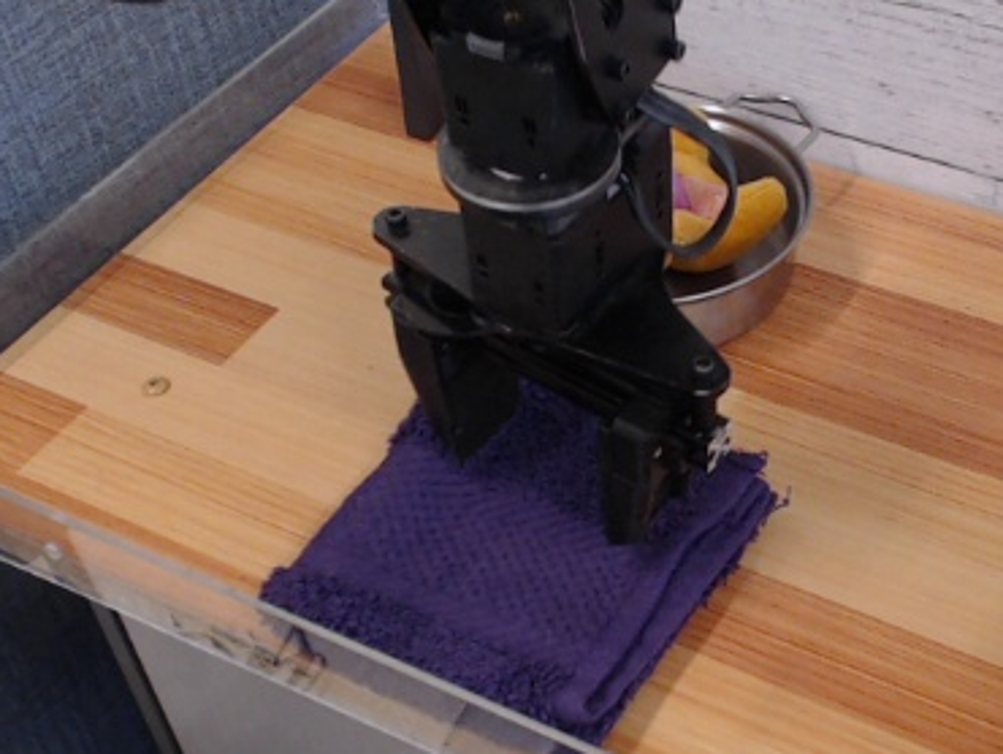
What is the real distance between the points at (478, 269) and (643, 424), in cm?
5.2
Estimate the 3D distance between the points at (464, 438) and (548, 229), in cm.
10.0
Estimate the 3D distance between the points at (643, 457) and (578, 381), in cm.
2.7
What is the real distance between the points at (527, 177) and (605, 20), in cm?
4.2
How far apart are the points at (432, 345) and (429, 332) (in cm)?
0.3
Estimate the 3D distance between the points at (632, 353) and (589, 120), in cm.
5.6
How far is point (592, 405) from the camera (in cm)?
40.2
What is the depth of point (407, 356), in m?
0.419
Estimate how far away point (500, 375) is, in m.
0.442
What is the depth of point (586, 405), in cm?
40.4
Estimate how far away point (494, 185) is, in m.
0.349
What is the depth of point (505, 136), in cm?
34.5
